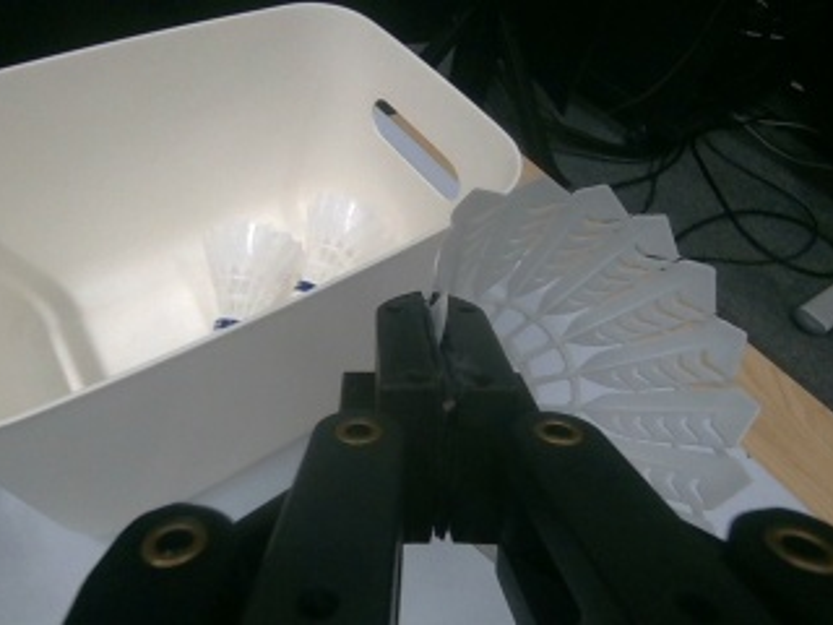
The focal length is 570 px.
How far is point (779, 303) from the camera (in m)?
1.269
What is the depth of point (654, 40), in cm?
126.8
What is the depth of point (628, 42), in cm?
131.9
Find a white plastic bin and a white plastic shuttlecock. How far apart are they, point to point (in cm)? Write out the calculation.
White plastic bin: at (29, 186), depth ≈ 30.4 cm
White plastic shuttlecock: at (620, 345), depth ≈ 16.3 cm
Gap across the image ≈ 26.7 cm
Depth gap = 30.4 - 16.3 = 14.1 cm
Total distance = √(gap across the image² + depth gap²) = √(26.7² + 14.1²) = 30.2 cm
